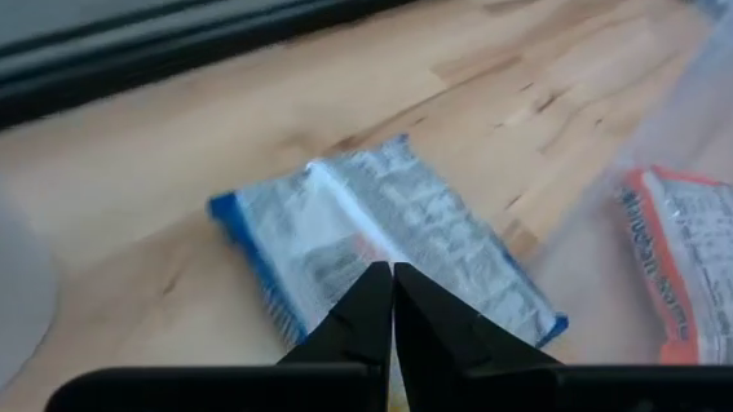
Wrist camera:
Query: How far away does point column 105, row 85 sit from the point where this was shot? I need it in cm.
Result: It's 22.5 cm away.
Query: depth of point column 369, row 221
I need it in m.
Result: Roughly 0.178 m from the viewpoint.
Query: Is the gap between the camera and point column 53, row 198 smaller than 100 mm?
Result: no
